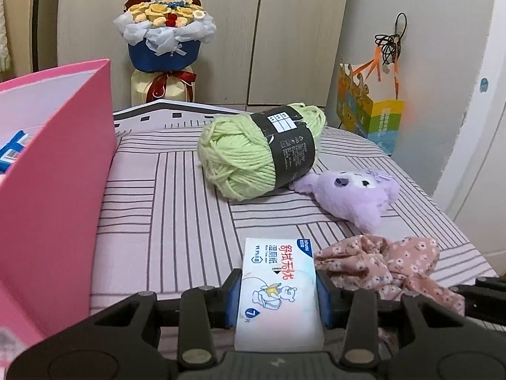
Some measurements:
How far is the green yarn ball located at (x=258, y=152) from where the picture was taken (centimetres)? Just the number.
22.9
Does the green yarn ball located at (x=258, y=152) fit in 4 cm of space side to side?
no
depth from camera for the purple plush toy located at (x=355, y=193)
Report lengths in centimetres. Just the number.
23.7
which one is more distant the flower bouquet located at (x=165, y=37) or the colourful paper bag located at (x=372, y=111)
colourful paper bag
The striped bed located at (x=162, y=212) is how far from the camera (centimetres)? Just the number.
22.7
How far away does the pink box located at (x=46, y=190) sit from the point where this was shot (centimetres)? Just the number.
9.8
